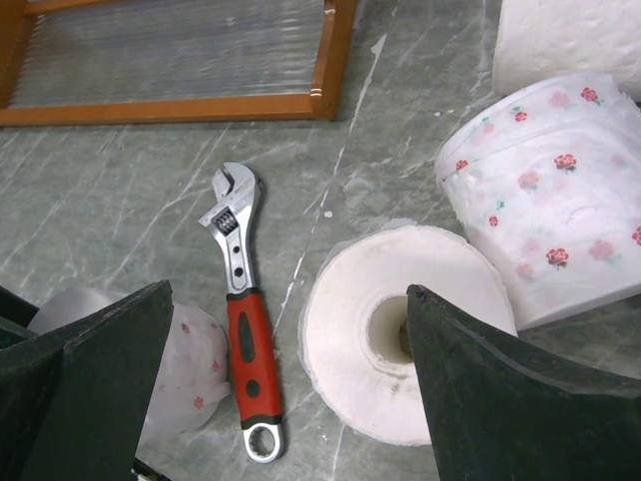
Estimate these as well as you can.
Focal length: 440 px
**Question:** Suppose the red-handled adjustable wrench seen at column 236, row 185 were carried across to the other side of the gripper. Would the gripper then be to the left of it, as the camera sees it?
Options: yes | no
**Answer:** yes

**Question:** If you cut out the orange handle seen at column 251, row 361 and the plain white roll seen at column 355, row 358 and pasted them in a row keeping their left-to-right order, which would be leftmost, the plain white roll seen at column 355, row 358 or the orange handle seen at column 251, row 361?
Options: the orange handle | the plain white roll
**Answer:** the orange handle

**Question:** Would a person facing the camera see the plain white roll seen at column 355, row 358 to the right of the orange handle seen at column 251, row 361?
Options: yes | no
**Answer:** no

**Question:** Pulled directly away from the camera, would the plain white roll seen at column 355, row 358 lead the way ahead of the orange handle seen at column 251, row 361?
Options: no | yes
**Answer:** no

